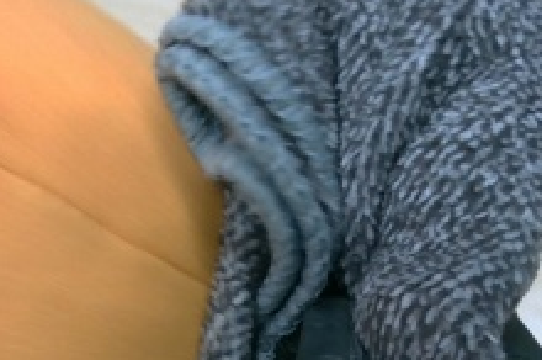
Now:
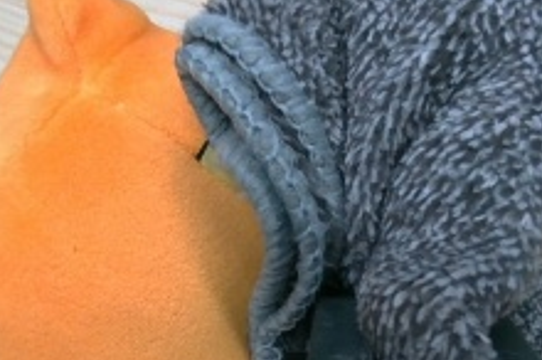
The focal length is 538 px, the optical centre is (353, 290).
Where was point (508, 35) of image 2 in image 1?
moved
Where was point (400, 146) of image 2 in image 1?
moved
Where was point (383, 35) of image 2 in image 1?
moved
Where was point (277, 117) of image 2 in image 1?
moved
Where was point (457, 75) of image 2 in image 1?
moved
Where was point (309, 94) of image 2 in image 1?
moved
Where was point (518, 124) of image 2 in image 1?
moved
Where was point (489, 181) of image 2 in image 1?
moved
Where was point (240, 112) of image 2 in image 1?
moved
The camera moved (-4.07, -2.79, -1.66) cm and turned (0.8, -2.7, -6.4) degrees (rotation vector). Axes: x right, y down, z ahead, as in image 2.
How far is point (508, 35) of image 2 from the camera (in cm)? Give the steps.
In image 1: it moved, so can't triangulate
Estimated depth: about 8.8 cm
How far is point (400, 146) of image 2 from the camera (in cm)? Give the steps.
In image 1: it moved, so can't triangulate
Estimated depth: about 8.7 cm
